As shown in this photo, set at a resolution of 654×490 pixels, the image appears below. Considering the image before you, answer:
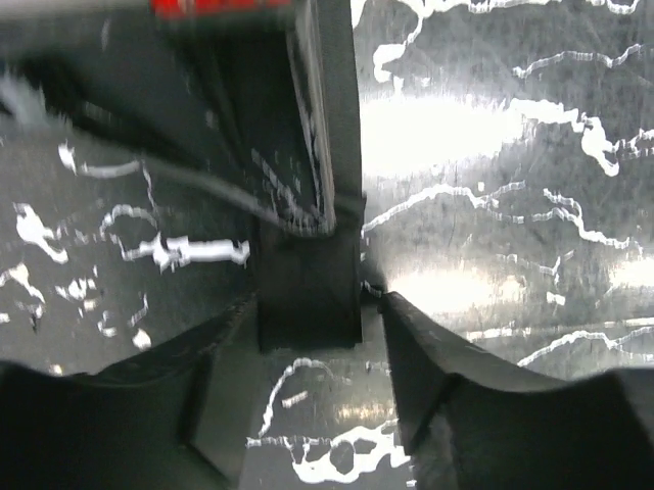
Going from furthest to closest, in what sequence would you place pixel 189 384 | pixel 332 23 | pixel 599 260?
pixel 599 260, pixel 332 23, pixel 189 384

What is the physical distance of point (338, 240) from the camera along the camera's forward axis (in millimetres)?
139

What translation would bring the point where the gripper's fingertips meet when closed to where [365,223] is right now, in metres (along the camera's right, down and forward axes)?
(0.016, -0.029, 0.001)

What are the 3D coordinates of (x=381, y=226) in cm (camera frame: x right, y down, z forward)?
(2.0, -0.9, 15.1)

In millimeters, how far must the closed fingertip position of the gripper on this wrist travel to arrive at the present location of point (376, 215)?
37

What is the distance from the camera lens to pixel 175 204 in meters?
0.144

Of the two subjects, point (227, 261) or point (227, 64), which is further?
point (227, 261)

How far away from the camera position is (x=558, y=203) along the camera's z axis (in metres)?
0.153

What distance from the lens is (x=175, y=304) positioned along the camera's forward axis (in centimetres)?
15.1

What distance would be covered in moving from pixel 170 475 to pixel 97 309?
10.1 centimetres

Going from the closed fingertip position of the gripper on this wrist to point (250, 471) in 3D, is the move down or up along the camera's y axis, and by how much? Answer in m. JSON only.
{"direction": "down", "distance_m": 0.076}

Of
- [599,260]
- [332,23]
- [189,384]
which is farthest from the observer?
[599,260]

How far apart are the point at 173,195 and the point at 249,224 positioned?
29mm

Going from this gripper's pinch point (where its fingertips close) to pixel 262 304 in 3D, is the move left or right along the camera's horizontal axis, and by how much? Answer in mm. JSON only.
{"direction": "left", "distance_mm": 22}

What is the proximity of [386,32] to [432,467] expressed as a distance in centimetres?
13.2

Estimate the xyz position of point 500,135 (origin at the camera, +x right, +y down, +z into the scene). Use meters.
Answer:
(0.063, -0.042, 0.146)

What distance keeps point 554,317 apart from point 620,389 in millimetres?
143

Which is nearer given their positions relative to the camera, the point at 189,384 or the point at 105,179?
the point at 189,384

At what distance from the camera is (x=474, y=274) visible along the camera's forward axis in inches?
6.19

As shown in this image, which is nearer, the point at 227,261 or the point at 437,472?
the point at 437,472

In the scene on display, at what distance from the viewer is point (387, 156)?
145 millimetres

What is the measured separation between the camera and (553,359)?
0.168 meters

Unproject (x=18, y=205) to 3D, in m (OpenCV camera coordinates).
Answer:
(-0.110, -0.015, 0.140)

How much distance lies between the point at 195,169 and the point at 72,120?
0.030 m

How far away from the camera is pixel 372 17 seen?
0.443 ft

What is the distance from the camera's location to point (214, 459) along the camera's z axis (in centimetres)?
9.1

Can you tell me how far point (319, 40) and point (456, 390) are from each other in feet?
0.382
